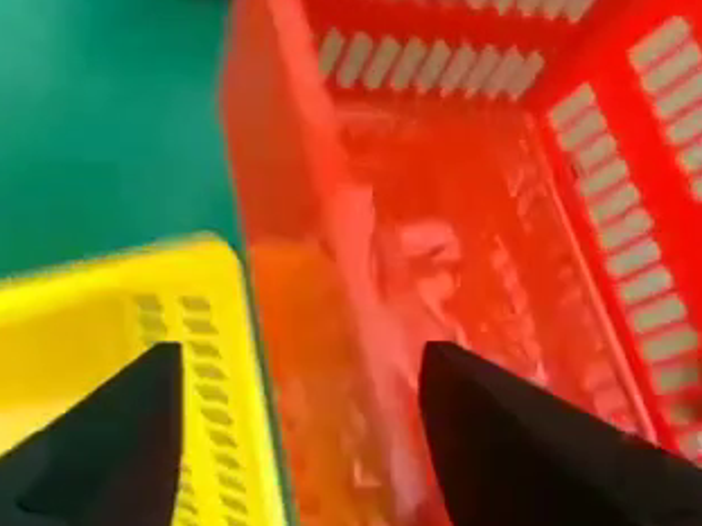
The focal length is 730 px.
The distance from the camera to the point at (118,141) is 9.3 inches.
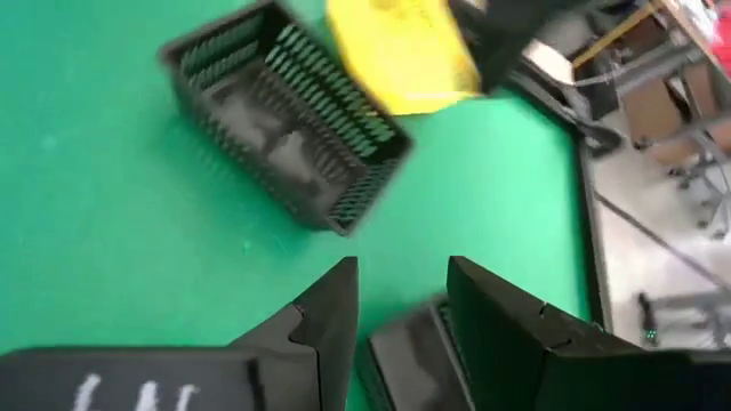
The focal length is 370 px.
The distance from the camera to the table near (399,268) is 12.1 inches.
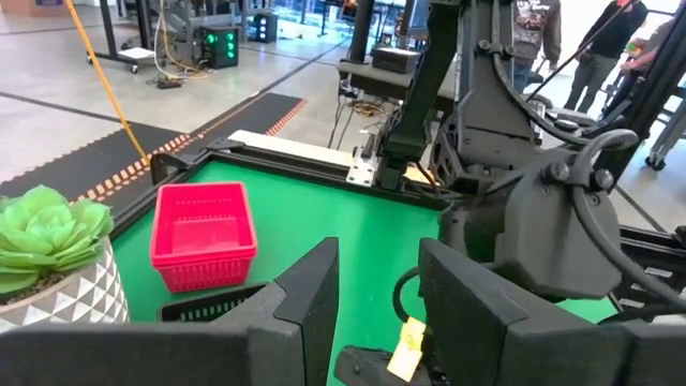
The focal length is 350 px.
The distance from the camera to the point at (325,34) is 239.8 inches.
